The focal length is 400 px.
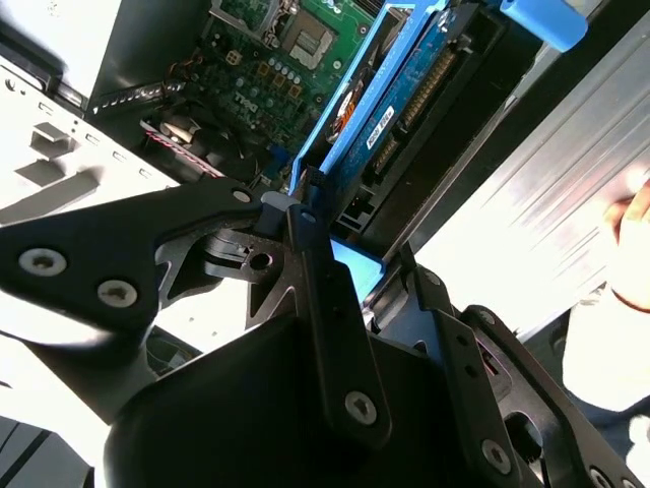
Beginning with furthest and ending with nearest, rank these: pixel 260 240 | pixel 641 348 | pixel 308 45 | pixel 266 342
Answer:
pixel 641 348, pixel 308 45, pixel 260 240, pixel 266 342

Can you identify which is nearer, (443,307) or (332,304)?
(332,304)

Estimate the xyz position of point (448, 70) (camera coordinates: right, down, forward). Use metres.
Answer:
(0.038, -0.051, 0.120)

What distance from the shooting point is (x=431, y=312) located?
0.350 ft

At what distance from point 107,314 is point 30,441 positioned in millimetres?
1218

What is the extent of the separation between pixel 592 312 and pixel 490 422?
517mm

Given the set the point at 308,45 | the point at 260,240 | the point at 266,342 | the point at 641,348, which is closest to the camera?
the point at 266,342

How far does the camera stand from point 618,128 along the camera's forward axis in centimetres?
38.8

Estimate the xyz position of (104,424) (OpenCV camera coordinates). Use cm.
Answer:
(-3.2, 2.7, 5.9)

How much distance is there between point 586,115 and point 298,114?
0.929ft

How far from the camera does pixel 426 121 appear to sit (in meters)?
0.125

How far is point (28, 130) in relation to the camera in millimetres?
442

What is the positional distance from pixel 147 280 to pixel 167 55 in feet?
1.160

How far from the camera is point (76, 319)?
6.2 cm

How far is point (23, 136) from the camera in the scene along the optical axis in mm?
495

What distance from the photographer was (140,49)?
1.025ft

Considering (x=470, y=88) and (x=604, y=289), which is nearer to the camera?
(x=470, y=88)

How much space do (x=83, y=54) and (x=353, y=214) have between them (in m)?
0.253

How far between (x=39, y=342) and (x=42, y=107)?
0.956 ft

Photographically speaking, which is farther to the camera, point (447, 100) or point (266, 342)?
point (447, 100)

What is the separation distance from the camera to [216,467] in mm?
56

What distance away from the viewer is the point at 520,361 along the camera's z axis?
0.353 ft

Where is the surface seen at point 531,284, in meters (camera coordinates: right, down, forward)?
(0.252, 0.051, 0.483)
